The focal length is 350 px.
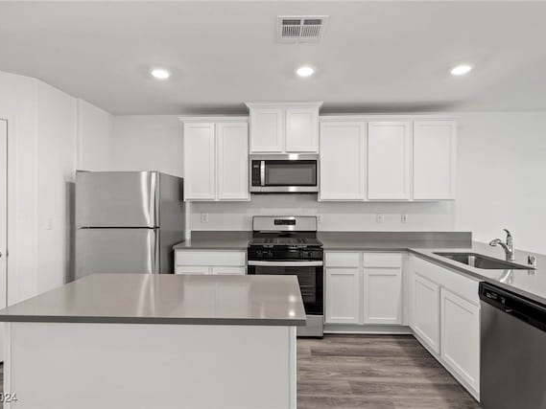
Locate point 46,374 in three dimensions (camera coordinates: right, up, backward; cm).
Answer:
(-91, -68, -138)

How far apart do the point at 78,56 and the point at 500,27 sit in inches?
108

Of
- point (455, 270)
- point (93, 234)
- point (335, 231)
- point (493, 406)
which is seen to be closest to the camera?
point (493, 406)

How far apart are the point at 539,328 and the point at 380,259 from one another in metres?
1.81

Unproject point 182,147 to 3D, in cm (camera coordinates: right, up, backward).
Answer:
(-106, 68, -405)

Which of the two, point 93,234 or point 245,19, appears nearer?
point 245,19

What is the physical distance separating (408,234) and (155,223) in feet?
8.84

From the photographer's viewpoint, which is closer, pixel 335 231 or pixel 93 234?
pixel 93 234

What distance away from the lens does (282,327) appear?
54.8 inches

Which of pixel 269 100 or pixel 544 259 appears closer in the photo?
pixel 544 259

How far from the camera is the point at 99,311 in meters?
1.38

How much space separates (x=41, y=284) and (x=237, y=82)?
240 cm

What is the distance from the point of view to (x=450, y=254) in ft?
10.1

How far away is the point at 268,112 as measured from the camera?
139 inches

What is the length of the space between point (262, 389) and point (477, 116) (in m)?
3.84

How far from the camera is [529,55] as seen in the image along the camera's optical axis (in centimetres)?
241

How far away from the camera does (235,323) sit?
4.34 feet

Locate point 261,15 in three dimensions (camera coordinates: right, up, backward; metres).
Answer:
(-0.06, 1.04, -1.90)

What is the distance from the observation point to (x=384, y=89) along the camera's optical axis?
3.14 metres

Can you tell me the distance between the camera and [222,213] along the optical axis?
3987mm

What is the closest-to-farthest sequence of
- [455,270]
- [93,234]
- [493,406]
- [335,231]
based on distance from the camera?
[493,406], [455,270], [93,234], [335,231]

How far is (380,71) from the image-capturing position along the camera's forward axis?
2.71 metres

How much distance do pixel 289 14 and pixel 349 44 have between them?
0.54 metres
